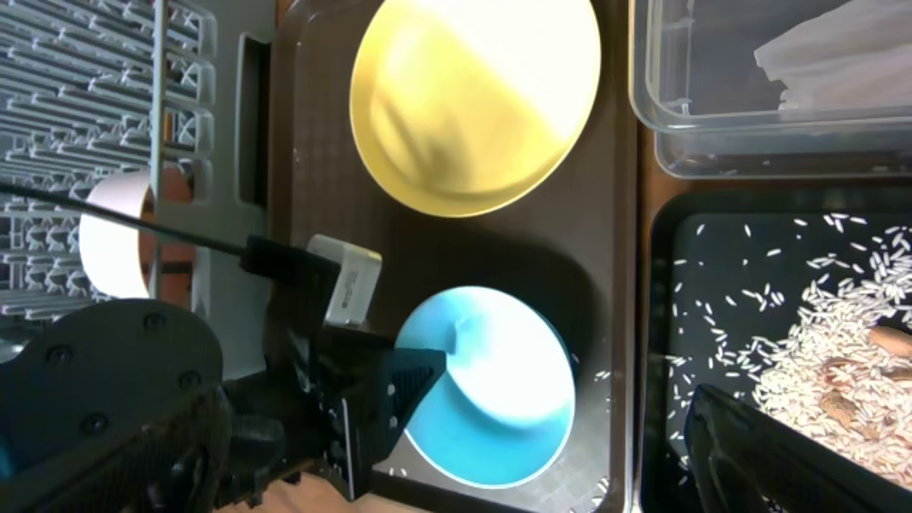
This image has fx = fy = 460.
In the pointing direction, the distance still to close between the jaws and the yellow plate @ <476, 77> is 28 cm.
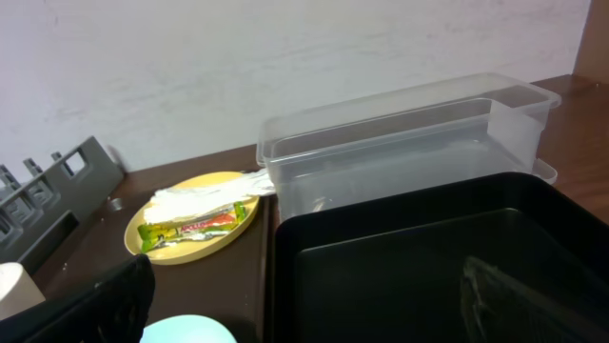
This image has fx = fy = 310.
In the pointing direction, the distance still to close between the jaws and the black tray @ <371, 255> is 18 cm.
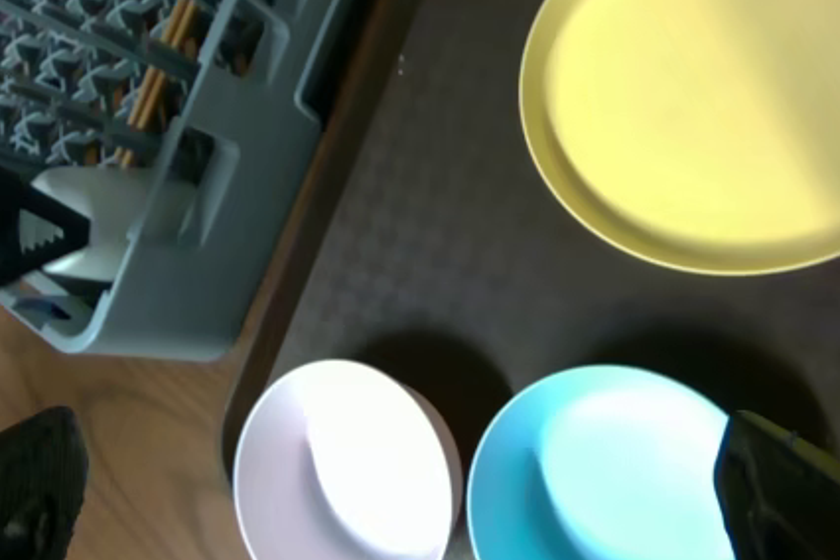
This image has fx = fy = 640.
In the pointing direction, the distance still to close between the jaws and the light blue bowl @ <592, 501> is 14 cm.
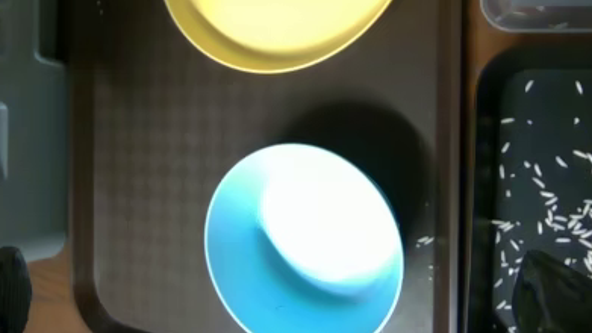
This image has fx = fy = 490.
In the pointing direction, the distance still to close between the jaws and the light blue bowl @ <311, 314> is 15 cm.
